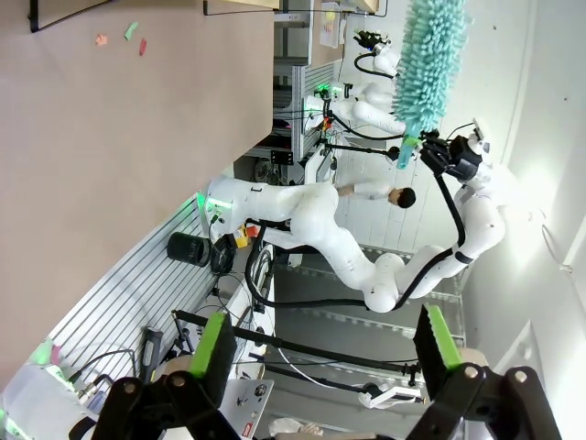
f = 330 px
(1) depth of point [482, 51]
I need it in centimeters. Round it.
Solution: Somewhere near 256 cm.
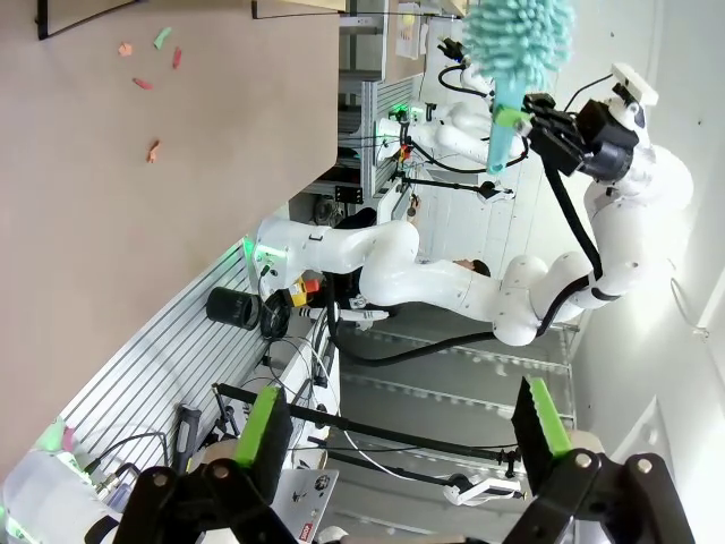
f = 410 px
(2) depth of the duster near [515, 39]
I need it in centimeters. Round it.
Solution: Somewhere near 28 cm.
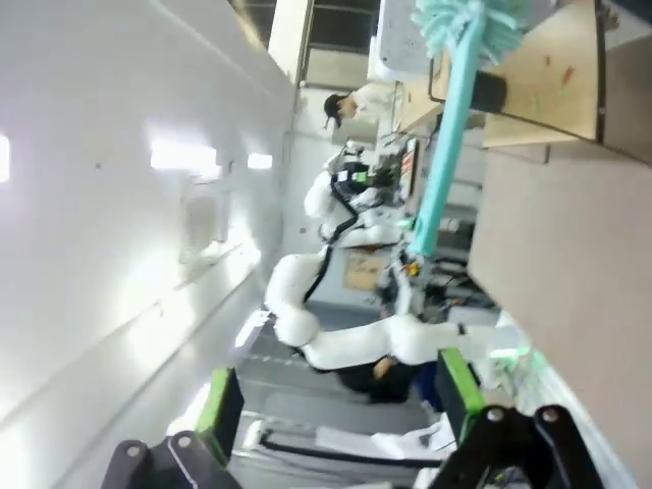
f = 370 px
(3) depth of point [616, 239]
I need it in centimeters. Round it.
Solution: Somewhere near 48 cm.
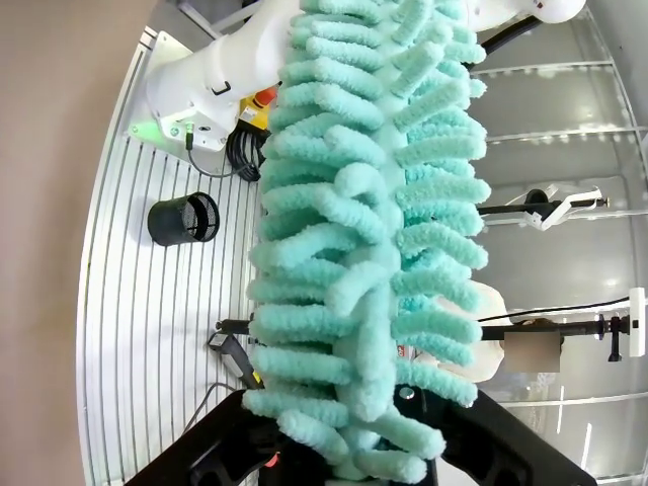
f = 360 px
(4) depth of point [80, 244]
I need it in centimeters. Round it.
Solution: Somewhere near 34 cm.
